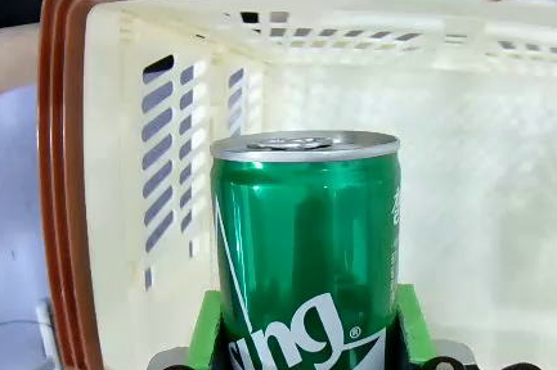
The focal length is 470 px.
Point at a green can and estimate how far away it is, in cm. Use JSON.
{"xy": [305, 201], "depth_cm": 10.6}
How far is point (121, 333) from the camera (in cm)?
15.7
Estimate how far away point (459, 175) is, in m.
0.296
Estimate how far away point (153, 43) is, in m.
0.166
